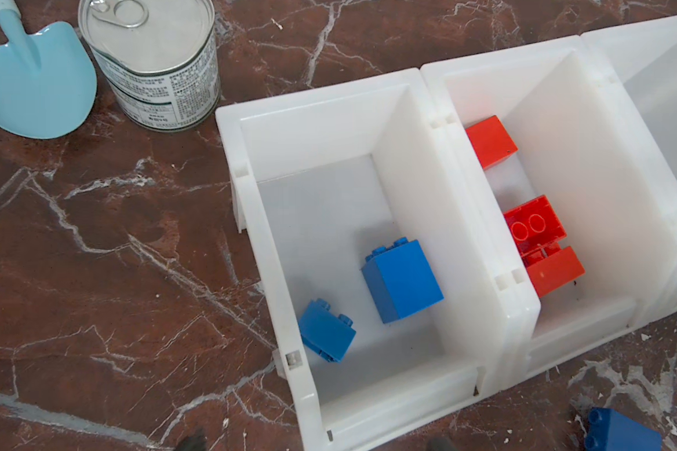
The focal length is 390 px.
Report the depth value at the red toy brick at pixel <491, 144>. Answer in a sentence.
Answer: The camera is separated from the red toy brick at pixel <491, 144> by 29.7 cm.
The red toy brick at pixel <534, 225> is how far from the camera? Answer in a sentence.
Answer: The distance from the camera to the red toy brick at pixel <534, 225> is 28.1 cm.
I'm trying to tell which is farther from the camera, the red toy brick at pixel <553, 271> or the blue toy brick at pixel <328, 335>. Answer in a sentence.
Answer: From the camera's viewpoint, the farther of the red toy brick at pixel <553, 271> and the blue toy brick at pixel <328, 335> is the red toy brick.
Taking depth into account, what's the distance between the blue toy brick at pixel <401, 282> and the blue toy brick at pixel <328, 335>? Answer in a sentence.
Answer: The 3D distance between the blue toy brick at pixel <401, 282> and the blue toy brick at pixel <328, 335> comes to 5.5 cm.
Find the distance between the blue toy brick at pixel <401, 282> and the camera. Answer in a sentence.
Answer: The estimated depth of the blue toy brick at pixel <401, 282> from the camera is 23.9 cm.
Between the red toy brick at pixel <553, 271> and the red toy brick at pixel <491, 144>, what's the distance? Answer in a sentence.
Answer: The distance from the red toy brick at pixel <553, 271> to the red toy brick at pixel <491, 144> is 9.8 cm.
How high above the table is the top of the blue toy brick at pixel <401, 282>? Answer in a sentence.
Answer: Measured up from the table, the highest point of the blue toy brick at pixel <401, 282> is at 3.5 cm.
